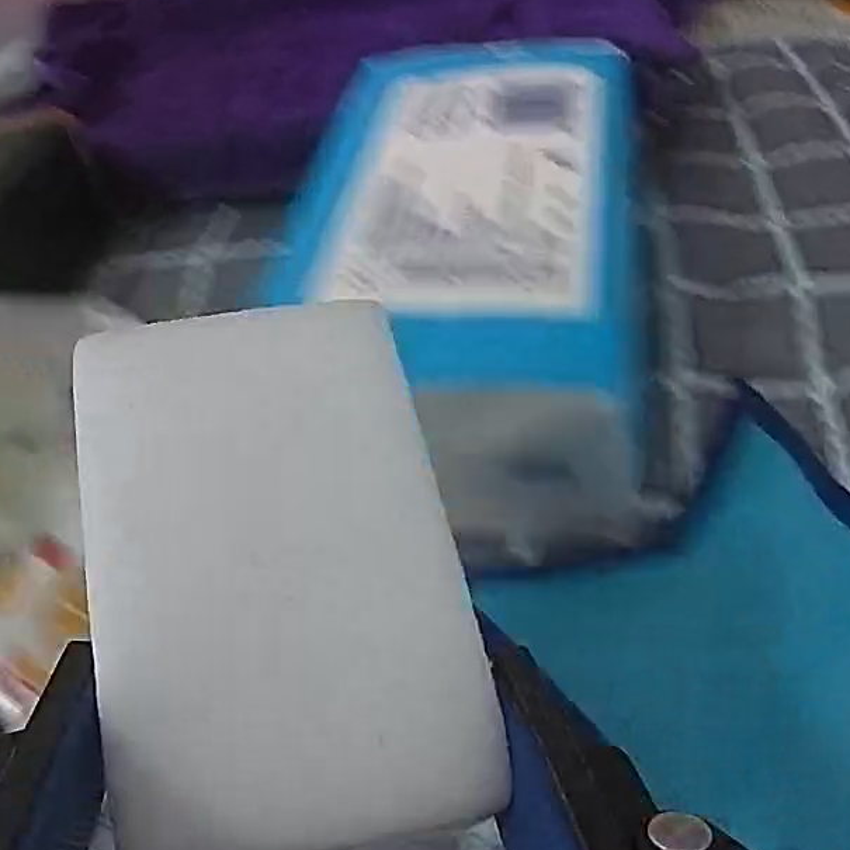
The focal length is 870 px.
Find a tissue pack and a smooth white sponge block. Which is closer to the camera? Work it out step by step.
Tissue pack: at (478, 246), depth ≈ 19.8 cm
Smooth white sponge block: at (281, 585), depth ≈ 10.0 cm
Comparison: 10.0 < 19.8
Closer: smooth white sponge block
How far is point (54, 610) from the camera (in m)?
0.200
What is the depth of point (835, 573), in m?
0.169
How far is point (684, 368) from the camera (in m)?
0.226
